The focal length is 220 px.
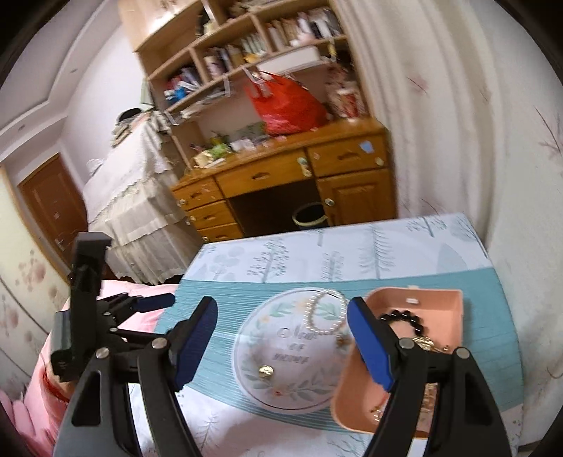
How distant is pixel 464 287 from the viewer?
0.235 metres

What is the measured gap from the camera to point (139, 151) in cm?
112.2

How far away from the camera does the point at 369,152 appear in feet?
2.637

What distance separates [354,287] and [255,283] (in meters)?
0.191

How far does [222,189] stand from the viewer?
109.9 cm

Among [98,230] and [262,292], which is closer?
[262,292]

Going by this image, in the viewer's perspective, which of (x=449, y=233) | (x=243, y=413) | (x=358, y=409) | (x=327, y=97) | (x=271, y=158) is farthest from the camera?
(x=327, y=97)

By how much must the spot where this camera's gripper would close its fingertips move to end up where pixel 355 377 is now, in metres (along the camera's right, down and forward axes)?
(0.085, 0.123, 0.078)

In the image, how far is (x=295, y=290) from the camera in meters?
0.365

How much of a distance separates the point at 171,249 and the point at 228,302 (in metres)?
1.182

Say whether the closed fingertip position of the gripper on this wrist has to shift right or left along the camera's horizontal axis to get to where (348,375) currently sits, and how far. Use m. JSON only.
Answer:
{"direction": "right", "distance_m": 0.071}

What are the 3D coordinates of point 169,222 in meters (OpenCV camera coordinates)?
(-0.737, -0.127, 1.261)

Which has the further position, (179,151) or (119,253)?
(119,253)

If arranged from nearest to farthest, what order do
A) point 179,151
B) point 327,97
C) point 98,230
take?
point 327,97 < point 179,151 < point 98,230

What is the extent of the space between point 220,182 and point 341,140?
0.645 m

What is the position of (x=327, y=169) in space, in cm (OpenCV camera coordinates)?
(19.9, -32.1, 90.5)

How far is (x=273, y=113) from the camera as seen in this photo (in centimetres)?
90.9

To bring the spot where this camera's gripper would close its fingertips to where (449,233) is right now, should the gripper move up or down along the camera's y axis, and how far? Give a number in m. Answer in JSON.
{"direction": "up", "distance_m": 0.053}

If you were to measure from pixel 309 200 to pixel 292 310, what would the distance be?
1.178m

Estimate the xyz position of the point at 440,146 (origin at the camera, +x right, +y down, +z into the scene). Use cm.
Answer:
(40.1, -24.3, 39.6)

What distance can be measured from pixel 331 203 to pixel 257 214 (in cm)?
56.4

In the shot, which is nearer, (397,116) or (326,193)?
(397,116)

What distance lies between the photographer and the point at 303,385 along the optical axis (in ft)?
0.767

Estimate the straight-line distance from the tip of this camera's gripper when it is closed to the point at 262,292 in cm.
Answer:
26.9

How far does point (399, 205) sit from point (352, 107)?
0.525 meters

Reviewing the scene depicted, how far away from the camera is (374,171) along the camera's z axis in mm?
853

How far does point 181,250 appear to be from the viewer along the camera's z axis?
135.2 centimetres
